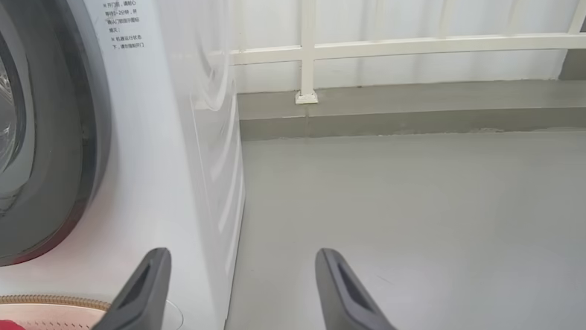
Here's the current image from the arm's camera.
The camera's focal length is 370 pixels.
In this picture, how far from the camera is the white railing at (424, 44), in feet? 4.1 feet
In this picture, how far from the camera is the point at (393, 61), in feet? 4.7 feet
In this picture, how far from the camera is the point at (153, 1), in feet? 1.0 feet
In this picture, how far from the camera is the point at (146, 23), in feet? 1.0 feet
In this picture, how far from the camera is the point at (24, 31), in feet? 0.9 feet
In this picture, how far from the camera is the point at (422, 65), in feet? 4.7 feet
